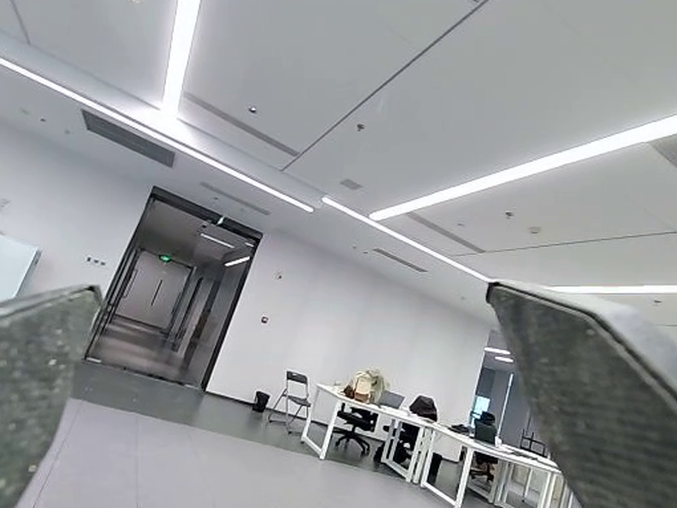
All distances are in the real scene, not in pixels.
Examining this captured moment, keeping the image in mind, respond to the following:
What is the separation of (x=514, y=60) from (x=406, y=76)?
0.546 metres

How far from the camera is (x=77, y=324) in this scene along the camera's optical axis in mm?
82

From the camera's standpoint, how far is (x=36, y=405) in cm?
6.7

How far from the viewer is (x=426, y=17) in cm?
198.3

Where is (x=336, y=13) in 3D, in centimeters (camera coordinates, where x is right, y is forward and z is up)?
(-1.3, 208.5, 118.5)

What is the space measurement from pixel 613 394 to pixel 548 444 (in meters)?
0.021

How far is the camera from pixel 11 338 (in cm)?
6.0

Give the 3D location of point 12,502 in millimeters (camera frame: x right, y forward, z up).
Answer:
(-52, 59, -40)

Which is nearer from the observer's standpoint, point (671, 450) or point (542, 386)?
point (671, 450)

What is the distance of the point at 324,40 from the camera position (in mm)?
2258

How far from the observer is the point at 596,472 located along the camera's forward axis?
0.063 metres

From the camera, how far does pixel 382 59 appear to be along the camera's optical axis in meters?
2.278

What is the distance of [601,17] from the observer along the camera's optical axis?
5.823 ft

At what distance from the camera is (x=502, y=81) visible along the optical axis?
2.208 metres

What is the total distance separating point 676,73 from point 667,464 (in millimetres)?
2494

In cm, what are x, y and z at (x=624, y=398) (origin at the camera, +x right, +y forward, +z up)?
(4.0, 5.8, -2.1)

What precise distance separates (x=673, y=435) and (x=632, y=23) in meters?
2.269
